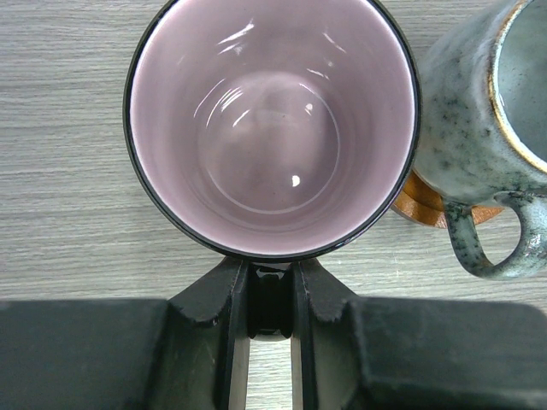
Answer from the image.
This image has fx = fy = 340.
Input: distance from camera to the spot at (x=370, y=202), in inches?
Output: ~4.1 inches
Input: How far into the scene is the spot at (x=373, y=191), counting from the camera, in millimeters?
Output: ~108 millimeters
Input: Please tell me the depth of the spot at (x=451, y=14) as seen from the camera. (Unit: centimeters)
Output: ~21.9 centimeters
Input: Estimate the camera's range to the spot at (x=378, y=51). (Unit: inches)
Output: ~4.2 inches
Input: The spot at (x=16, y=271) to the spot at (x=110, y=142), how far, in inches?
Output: ~3.9 inches
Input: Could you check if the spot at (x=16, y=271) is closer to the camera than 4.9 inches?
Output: no
